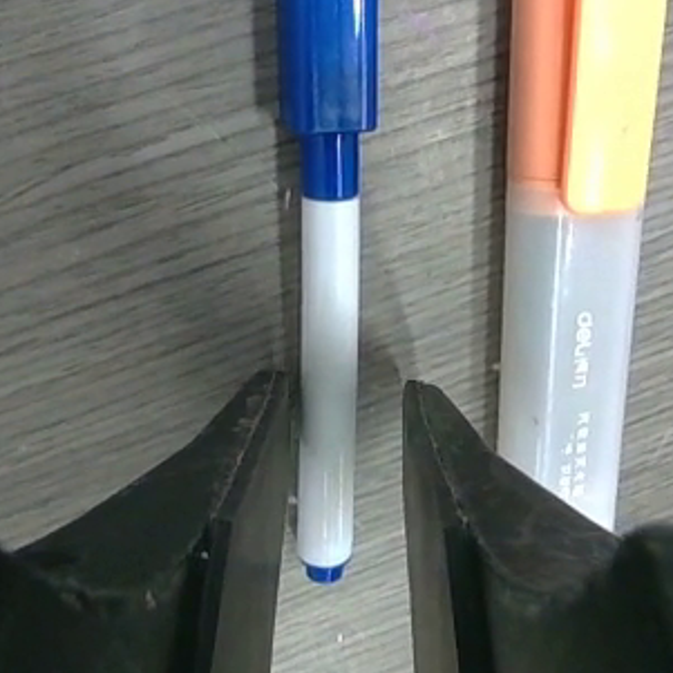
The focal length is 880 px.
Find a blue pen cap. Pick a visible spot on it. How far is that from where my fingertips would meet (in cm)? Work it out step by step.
Where the fingertips would meet: pixel (340, 394), depth: about 14.9 cm
Blue pen cap: pixel (325, 5), depth: about 12.0 cm
Forward = object depth - fingertip depth = 12.0 - 14.9 = -2.9 cm
Right of the fingertips: about -0.2 cm
Down from the fingertips: about -5.7 cm
Distance = sqrt(forward^2 + right^2 + down^2) = sqrt((-2.9)^2 + (-0.2)^2 + (-5.7)^2) = 6.4 cm
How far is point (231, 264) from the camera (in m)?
0.141
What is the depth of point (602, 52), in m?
0.128
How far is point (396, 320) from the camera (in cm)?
15.2
